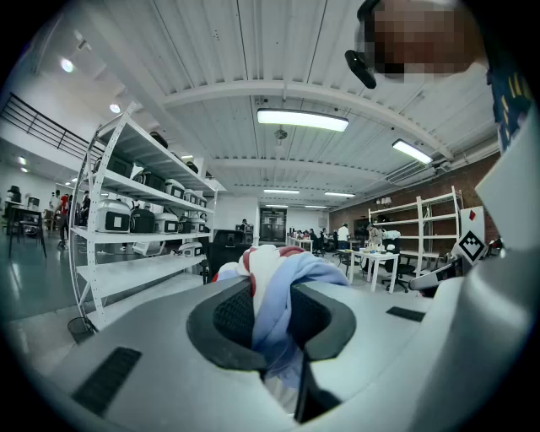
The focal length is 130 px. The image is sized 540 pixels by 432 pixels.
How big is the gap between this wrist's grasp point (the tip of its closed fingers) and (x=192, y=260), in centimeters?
206.4

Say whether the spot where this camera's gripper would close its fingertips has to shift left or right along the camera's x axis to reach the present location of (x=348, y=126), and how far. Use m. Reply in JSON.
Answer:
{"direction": "right", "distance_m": 1.376}

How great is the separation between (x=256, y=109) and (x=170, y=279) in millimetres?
3172

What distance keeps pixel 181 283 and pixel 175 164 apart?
186.1 cm

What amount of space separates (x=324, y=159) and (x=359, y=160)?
957 mm

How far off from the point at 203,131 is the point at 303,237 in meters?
5.198

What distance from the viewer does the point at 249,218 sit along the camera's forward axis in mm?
5585

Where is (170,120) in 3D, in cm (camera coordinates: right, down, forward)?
(-153.5, -144.8, 140.7)

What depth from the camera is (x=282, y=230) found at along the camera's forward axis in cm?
602.2

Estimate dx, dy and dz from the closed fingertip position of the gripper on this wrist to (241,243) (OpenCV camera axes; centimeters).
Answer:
(-31.6, 28.3, 127.9)

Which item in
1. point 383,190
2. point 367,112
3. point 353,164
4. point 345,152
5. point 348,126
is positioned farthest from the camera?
point 383,190

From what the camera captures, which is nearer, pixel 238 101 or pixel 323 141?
pixel 238 101

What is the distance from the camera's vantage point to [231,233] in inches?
50.99

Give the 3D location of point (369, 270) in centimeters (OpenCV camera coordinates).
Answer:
(238.6, 136.4, 244.0)

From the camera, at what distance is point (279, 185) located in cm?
500.8

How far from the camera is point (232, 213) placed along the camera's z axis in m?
5.522

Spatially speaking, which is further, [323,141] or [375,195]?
[375,195]

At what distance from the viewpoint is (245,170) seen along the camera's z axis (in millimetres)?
3815

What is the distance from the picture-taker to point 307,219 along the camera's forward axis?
5960 mm

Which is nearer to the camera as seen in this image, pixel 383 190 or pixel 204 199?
pixel 204 199

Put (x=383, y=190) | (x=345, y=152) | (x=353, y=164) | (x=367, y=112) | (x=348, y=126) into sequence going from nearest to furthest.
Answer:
(x=367, y=112)
(x=348, y=126)
(x=345, y=152)
(x=353, y=164)
(x=383, y=190)

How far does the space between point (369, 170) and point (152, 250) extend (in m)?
5.419

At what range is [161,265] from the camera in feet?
3.974

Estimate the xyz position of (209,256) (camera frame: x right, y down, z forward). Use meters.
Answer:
(-0.634, 0.455, 1.250)

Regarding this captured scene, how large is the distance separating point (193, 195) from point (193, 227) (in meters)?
0.558

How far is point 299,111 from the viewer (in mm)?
1299

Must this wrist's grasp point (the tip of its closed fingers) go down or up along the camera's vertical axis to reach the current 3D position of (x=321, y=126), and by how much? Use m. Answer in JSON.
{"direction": "up", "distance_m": 1.238}
